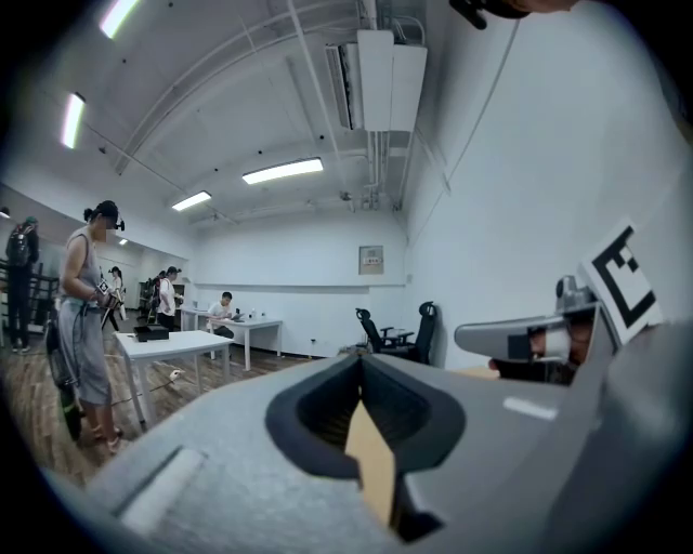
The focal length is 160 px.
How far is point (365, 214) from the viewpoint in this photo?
3.11 m

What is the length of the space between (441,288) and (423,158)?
4.979ft

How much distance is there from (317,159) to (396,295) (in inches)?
93.19

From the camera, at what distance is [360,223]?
308.8 cm

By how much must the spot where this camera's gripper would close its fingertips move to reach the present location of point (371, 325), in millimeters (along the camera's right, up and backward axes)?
(207, -586, -1877)

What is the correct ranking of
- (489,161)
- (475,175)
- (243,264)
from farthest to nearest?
1. (243,264)
2. (475,175)
3. (489,161)

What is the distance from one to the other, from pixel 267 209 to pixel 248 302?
205.8 cm

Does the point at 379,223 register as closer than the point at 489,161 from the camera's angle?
No

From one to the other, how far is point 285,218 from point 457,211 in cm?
328.5

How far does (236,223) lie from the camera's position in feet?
11.29

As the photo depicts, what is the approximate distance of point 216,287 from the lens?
11.132ft

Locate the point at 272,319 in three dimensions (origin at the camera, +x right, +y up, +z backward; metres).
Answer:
(-1.646, -0.916, -3.012)

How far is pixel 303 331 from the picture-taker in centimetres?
297.5

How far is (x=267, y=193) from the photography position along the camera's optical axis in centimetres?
283.5

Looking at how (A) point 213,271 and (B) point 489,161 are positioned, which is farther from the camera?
(A) point 213,271

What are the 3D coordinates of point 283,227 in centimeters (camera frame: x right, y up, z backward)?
(-153.5, 99.7, -328.4)

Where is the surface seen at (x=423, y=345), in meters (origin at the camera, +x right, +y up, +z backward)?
(0.641, -0.667, -1.387)

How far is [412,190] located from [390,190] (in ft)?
1.64

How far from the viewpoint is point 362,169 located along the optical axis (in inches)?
92.44

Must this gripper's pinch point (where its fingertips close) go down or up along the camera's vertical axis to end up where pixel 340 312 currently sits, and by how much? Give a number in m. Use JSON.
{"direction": "down", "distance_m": 0.648}

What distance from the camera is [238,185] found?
8.294 feet

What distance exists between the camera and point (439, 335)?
1462 mm

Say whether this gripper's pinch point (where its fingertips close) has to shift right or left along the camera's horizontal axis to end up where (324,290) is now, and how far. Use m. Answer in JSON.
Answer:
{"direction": "left", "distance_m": 0.582}

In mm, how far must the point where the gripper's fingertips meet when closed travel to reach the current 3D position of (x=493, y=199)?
1027

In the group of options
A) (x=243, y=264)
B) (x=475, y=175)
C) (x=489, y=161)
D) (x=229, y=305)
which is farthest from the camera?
(x=243, y=264)

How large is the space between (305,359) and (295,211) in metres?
3.01

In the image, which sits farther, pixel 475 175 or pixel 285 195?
pixel 285 195
